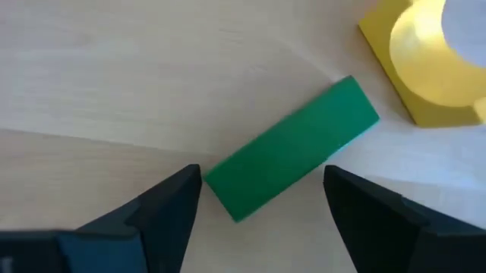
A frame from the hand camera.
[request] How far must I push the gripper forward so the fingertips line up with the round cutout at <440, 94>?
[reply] 0.5 cm
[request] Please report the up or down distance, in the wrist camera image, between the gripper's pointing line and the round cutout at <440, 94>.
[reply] 3.6 cm up
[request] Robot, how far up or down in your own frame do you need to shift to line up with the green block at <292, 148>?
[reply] 1.4 cm up
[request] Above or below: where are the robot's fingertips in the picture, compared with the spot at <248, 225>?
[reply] above
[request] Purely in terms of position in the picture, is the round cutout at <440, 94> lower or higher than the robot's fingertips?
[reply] higher
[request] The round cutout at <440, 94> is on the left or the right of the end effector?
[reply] right
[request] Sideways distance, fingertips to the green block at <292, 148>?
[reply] 1.1 cm right
